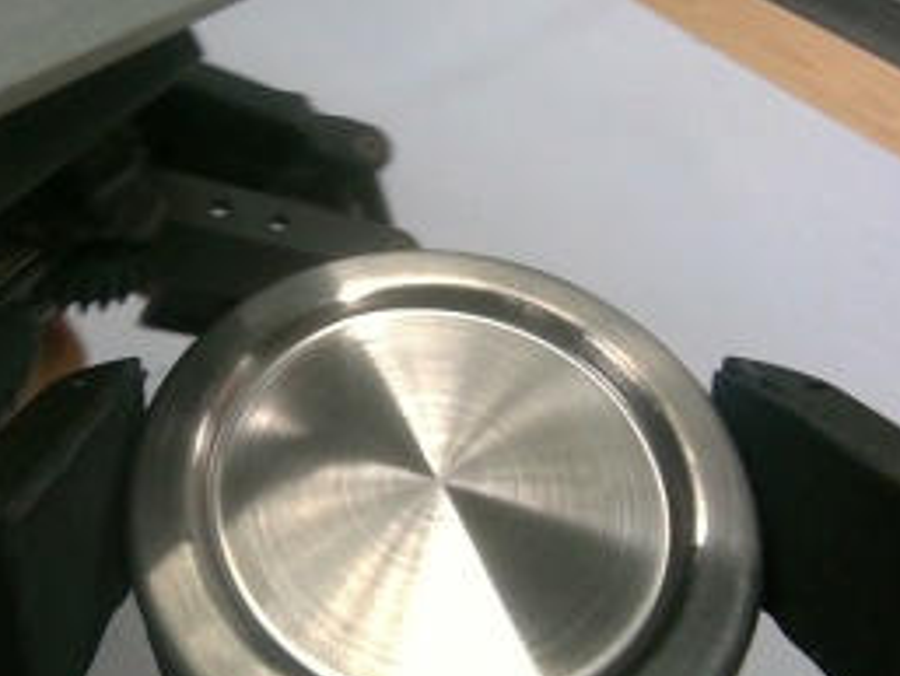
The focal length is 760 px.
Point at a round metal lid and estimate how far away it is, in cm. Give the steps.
Position in the image: (446, 530)
Edges: (134, 514), (751, 514)
Size in the image = 751 − 134 = 617 px
Real size ≈ 6.2 cm
Depth = focal length × real size ÷ size in the image = 760 × 6.2 ÷ 617 = 7.6 cm
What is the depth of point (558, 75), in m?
0.399
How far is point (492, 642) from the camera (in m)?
0.070
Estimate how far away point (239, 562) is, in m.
0.074
